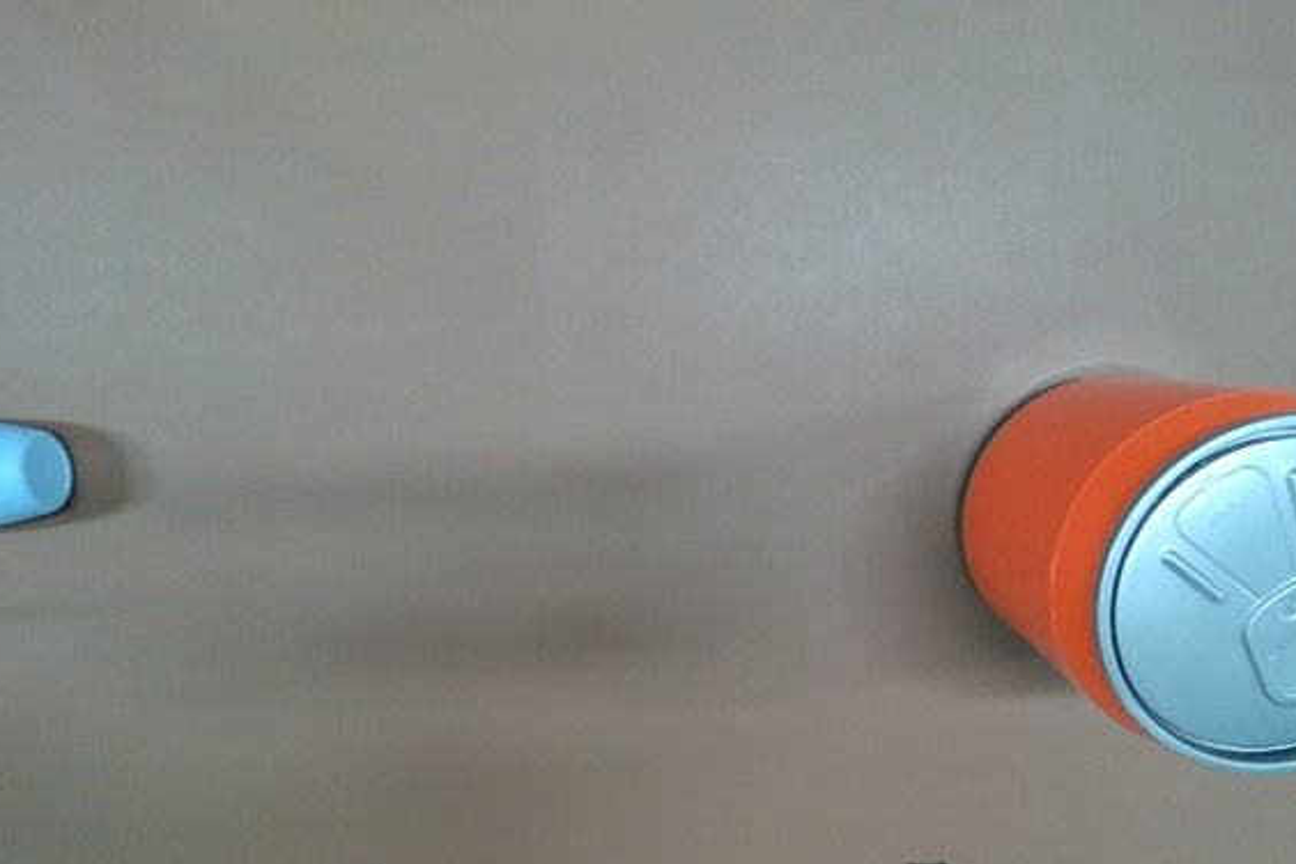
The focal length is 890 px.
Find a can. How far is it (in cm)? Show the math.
Pixel: (1212, 550)
Edges: (1182, 752), (1220, 386)
Apparent size = sqrt((1220 - 1182)^2 + (752 - 386)^2) = 368 px
True size: about 17.0 cm
Distance from the camera = focal length * true size / apparent size = 890 * 17.0 / 368 = 41.1 cm
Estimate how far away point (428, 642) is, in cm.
62.3
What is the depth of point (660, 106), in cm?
53.8
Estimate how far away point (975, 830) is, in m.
0.645
